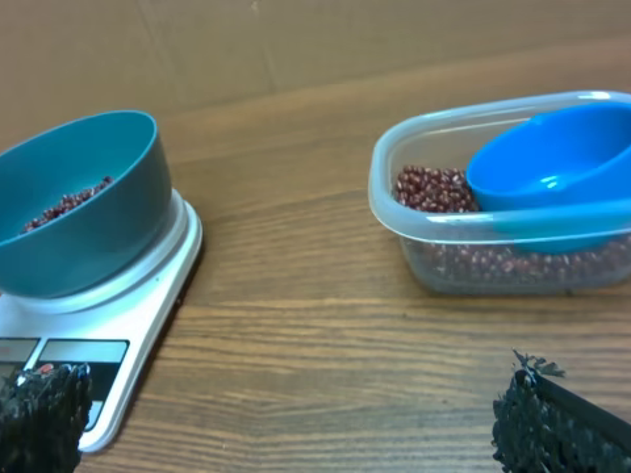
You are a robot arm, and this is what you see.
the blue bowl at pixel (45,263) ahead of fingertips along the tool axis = 6 inches
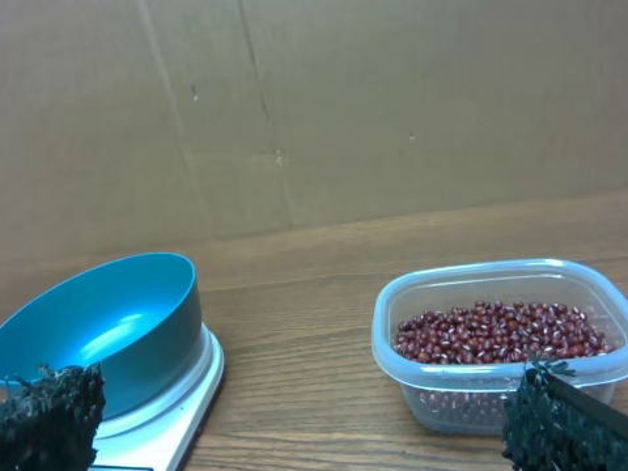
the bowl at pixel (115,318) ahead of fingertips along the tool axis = 11 inches
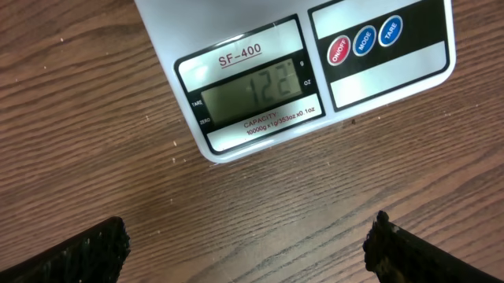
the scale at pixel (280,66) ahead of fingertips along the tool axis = 3 inches
